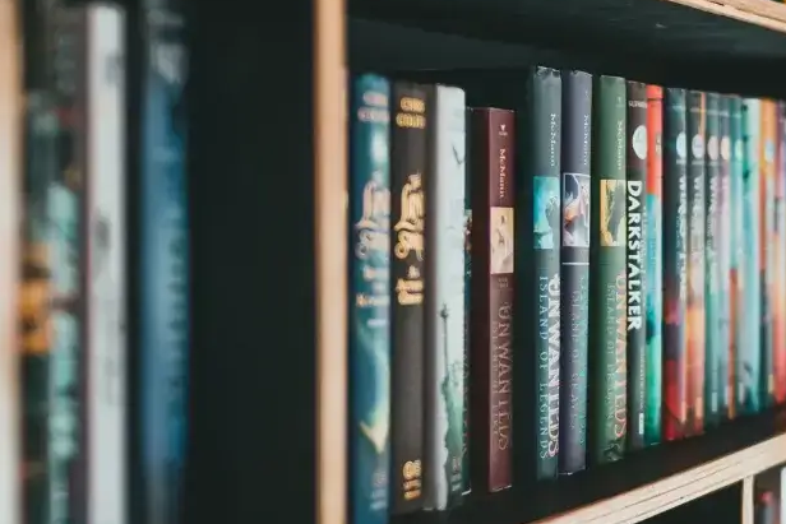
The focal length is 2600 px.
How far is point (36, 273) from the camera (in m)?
1.09
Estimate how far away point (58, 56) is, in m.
1.10
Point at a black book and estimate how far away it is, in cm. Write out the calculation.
Location: (407, 290)
Opposite edges: (407, 509), (411, 83)
Apparent span = sqrt((411 - 407)^2 + (509 - 83)^2) = 426 px
Physical span: about 22.2 cm
Distance = focal length * physical span / apparent span = 2600 * 22.2 / 426 = 135.5 cm
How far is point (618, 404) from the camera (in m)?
1.60
